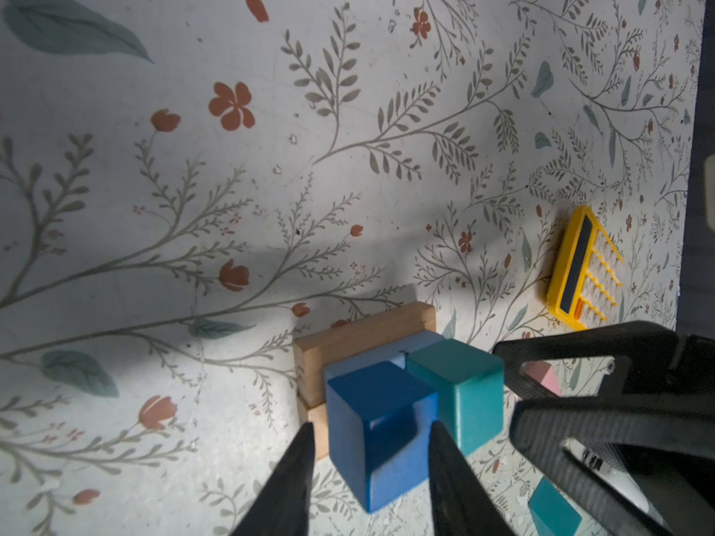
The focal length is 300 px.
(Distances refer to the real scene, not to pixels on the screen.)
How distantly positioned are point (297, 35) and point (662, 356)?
0.683 feet

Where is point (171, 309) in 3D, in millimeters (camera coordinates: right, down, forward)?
(-68, 14, 113)

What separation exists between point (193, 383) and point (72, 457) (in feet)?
0.126

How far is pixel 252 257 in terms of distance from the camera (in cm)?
12.5

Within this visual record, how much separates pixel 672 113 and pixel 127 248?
1.811 feet

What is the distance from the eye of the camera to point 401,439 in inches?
3.78

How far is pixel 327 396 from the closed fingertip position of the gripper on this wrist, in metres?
0.025

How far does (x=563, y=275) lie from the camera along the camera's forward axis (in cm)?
22.2

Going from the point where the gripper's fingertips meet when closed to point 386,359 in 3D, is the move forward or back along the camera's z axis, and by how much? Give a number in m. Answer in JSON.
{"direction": "forward", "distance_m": 0.037}

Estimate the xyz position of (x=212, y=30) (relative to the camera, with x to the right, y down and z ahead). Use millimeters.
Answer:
(-52, -80, 111)

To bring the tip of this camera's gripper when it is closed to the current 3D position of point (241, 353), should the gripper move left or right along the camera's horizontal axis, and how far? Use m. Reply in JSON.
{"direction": "left", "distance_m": 0.051}

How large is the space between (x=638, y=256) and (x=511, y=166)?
0.272m

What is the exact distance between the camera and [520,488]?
10.08 inches

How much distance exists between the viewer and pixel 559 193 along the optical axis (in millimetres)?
239

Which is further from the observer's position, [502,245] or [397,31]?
[502,245]

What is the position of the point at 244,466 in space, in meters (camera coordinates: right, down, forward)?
(-0.049, 0.080, 0.133)

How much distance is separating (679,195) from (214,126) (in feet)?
1.898

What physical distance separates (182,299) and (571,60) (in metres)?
0.306

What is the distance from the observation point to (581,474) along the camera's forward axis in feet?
0.294

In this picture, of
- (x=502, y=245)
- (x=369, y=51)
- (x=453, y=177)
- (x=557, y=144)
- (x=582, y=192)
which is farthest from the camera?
(x=582, y=192)

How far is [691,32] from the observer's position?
354 millimetres

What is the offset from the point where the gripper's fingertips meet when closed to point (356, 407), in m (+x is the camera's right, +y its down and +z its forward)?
(-0.004, -0.009, 0.003)

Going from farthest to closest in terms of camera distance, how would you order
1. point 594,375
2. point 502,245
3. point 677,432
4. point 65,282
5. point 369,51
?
1. point 594,375
2. point 502,245
3. point 369,51
4. point 65,282
5. point 677,432

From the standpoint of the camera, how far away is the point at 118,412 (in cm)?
10.9

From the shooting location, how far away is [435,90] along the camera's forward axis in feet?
0.538

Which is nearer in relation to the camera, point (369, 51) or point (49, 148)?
point (49, 148)
